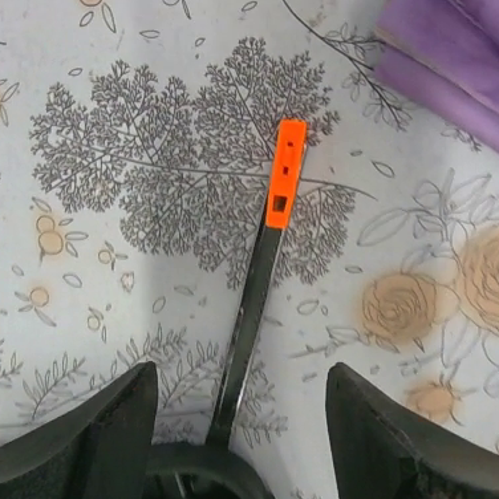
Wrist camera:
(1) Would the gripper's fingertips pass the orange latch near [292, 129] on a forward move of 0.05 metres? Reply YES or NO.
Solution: NO
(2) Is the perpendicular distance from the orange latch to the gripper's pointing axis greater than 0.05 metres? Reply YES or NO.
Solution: NO
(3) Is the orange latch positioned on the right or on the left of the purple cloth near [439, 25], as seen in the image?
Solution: Left
